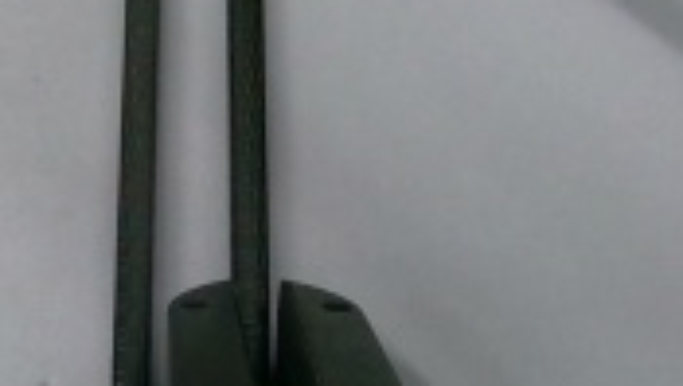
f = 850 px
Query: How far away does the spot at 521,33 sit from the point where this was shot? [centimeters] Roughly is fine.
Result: 14 cm.
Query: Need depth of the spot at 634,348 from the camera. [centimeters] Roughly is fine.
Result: About 12 cm from the camera.
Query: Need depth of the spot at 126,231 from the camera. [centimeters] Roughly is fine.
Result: 11 cm from the camera.
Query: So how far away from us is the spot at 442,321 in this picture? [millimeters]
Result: The depth is 118 mm.
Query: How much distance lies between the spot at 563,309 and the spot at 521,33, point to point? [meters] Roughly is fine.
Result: The distance is about 0.05 m.
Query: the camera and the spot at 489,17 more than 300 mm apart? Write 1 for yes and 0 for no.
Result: 0
